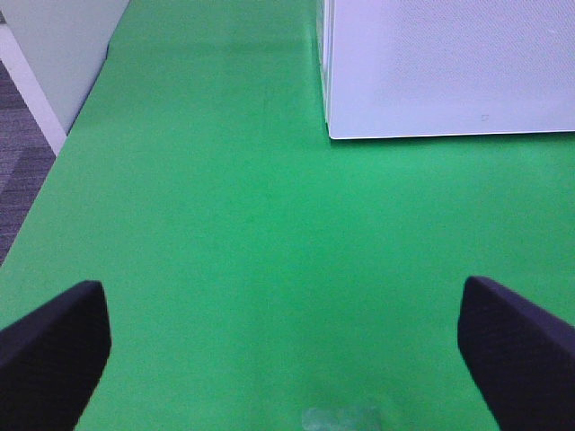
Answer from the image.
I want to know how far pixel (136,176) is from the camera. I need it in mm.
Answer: The camera is 513 mm from pixel (136,176).
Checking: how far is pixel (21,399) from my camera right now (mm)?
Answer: 83 mm, roughly.
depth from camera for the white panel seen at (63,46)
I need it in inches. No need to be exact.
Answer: The white panel seen at (63,46) sits about 25 in away.
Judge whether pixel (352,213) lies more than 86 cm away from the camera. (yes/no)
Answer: no
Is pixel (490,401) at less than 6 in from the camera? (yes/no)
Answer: yes
